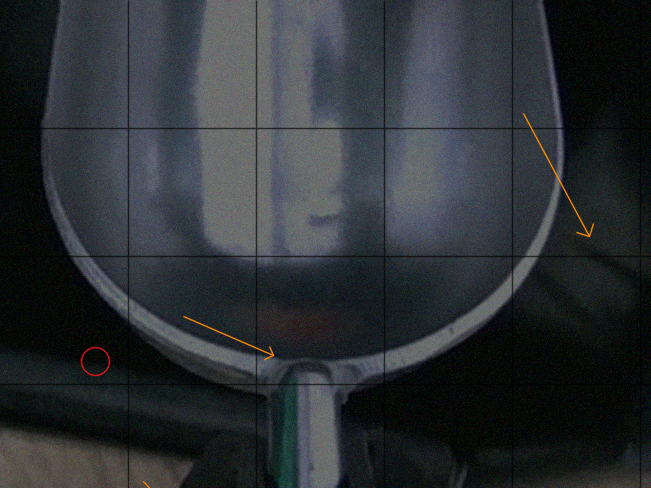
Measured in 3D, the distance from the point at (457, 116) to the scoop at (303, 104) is 2 centimetres.
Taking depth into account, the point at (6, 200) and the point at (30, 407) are 5 centimetres apart.
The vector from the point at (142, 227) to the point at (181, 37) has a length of 3 centimetres.
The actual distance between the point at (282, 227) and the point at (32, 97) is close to 7 centimetres.
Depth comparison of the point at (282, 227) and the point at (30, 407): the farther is the point at (30, 407).
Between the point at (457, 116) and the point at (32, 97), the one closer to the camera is the point at (457, 116).
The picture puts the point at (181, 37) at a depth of 12 centimetres.
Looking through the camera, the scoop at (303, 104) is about 12 centimetres away.
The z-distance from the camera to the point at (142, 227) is 11 centimetres.
